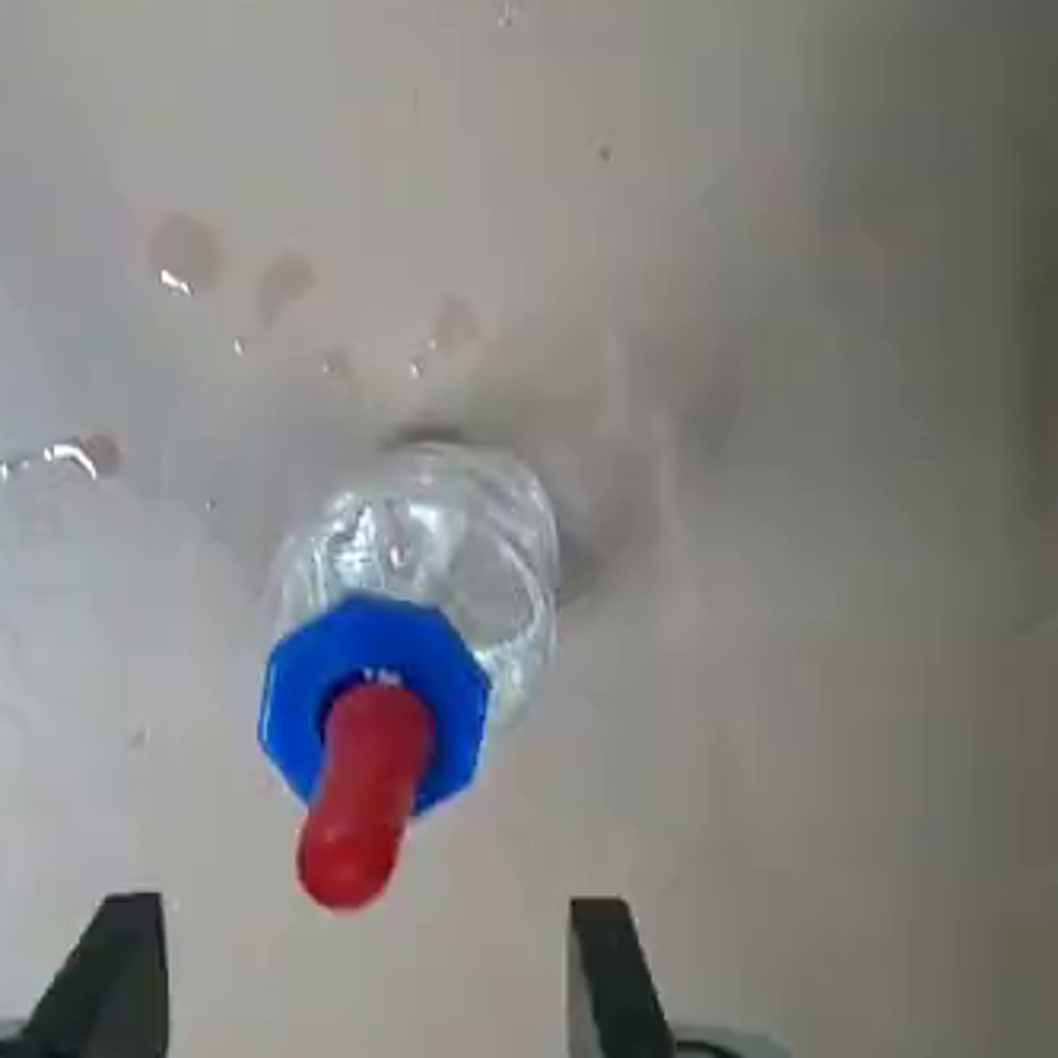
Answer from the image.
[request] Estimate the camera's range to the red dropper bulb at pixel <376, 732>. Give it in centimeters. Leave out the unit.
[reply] 17.6
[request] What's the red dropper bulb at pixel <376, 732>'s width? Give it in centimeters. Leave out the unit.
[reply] 1.2
